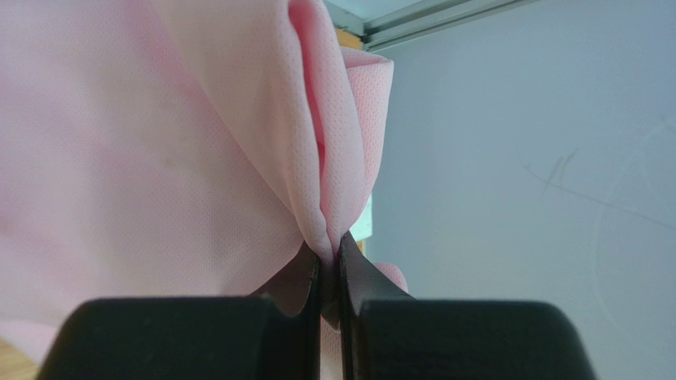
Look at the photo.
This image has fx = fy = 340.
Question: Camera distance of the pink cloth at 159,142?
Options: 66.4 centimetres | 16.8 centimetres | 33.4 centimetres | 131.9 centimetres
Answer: 16.8 centimetres

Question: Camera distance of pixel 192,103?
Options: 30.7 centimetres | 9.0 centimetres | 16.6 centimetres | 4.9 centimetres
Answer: 16.6 centimetres

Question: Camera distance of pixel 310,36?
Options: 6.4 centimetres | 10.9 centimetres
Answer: 10.9 centimetres

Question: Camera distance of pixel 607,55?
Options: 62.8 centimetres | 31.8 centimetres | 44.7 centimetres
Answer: 31.8 centimetres

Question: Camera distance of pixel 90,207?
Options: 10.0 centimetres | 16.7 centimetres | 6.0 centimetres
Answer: 16.7 centimetres

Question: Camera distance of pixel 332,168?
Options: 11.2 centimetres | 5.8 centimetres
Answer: 11.2 centimetres

